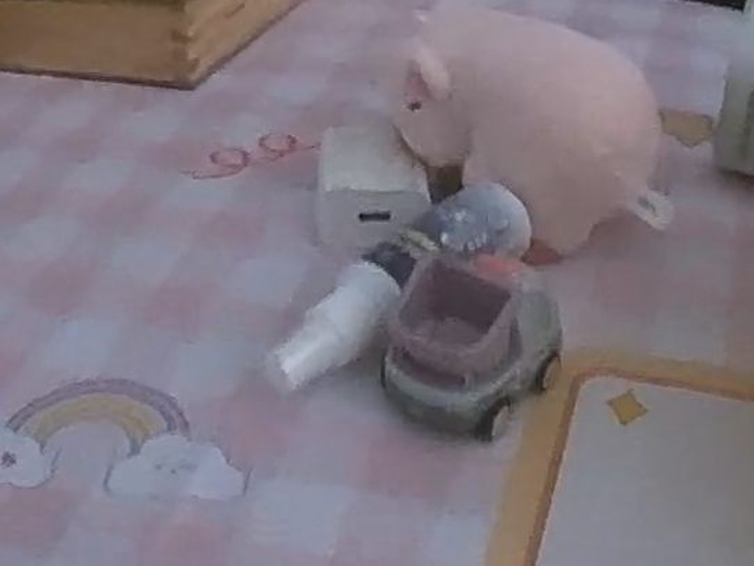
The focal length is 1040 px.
Input: After turning the image a quarter turn clockwise, would the white charger block located at (374,187) sit below or above the pink plush toy?
Output: above
Input: If the gripper is at the image centre, which way, right or left, must it move in the image to reach the pink plush toy?
Output: right
Input: Reading the image line by line, starting at the top like a page of text, which of the grey toy car or the white charger block located at (374,187) comes earlier?
Output: the white charger block
Input: If you read the image row by row starting at the top edge, which of the grey toy car or the white charger block located at (374,187) comes up first?
Output: the white charger block
